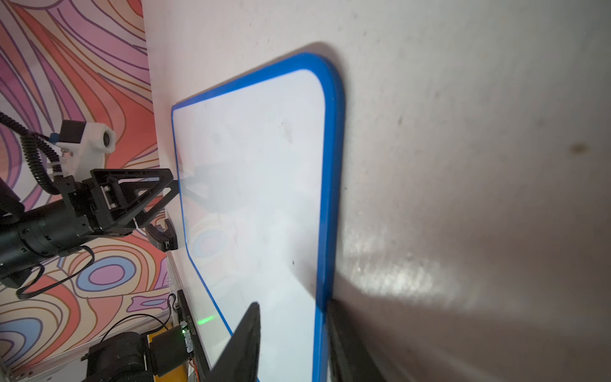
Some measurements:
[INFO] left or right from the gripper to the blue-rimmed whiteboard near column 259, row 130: left
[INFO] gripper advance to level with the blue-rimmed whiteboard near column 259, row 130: 2.3 in
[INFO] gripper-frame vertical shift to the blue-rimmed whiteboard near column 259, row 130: 2.5 in up
